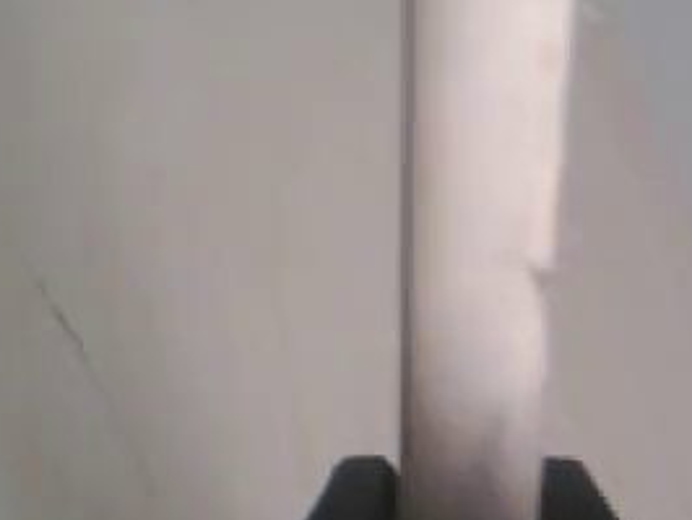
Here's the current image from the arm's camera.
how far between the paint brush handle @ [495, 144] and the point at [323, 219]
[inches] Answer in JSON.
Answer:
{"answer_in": 13.6}
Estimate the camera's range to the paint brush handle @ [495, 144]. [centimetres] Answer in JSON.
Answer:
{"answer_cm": 7.8}
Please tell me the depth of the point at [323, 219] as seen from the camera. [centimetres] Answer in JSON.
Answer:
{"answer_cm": 42.3}
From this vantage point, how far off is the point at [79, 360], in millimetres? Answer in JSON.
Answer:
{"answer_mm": 322}
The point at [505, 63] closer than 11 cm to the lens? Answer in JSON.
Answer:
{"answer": true}
